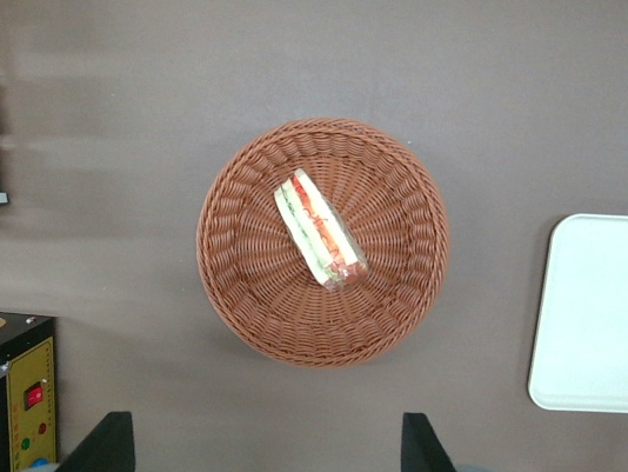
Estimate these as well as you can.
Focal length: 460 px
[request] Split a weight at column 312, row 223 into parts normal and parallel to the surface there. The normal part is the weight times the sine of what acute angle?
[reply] Approx. 48 degrees.
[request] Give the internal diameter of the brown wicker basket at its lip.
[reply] Approx. 11 in.
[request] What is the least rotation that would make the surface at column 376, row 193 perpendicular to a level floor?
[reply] Approx. 86 degrees.
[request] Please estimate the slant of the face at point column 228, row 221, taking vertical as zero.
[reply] Approx. 35 degrees.
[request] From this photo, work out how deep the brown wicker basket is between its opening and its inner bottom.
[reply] Approx. 2 in.
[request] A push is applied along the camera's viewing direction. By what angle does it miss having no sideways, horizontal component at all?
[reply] Approx. 6 degrees.
